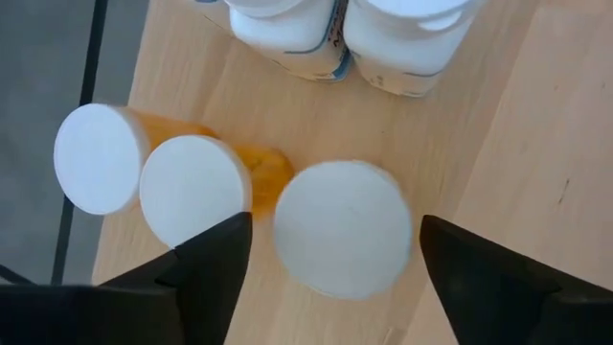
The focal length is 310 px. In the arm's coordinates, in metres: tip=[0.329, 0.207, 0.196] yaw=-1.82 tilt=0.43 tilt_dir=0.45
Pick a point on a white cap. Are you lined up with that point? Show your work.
White cap: at (343, 230)
Going straight down, the gripper lands at: (337, 229)
Gap right in the picture ≈ 0.005 m
Gap up in the picture ≈ 0.002 m
Picture right, in the arm's axes = (cos(yaw), sin(yaw)) = (cos(-1.82), sin(-1.82)) = (-0.247, -0.969)
Picture up, in the arm's axes = (-sin(yaw), cos(yaw)) = (0.969, -0.247)
Move = gap right * picture right + gap up * picture up = 0.005 * (-0.247, -0.969) + 0.002 * (0.969, -0.247) = (0.001, -0.005) m
New position = tip + move = (0.329, 0.207) + (0.001, -0.005) = (0.330, 0.202) m
Length of the move = sqrt(0.001^2 + (-0.005)^2) = 0.005 m
Lined up (within 0.02 m)? 0.005 < 0.02, so yes
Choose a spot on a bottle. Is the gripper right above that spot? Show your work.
Bottle: at (290, 29)
Going straight down, the gripper lands at: (337, 229)
Gap right in the picture ≈ -0.013 m
Gap up in the picture ≈ 0.068 m
Picture right, in the arm's axes = (cos(yaw), sin(yaw)) = (cos(-1.82), sin(-1.82)) = (-0.247, -0.969)
Picture up, in the arm's axes = (-sin(yaw), cos(yaw)) = (0.969, -0.247)
Move = gap right * picture right + gap up * picture up = -0.013 * (-0.247, -0.969) + 0.068 * (0.969, -0.247) = (0.069, -0.004) m
New position = tip + move = (0.329, 0.207) + (0.069, -0.004) = (0.398, 0.203) m
Length of the move = sqrt(0.069^2 + (-0.004)^2) = 0.069 m
Lined up (within 0.02 m)? 0.069 >= 0.02, so no
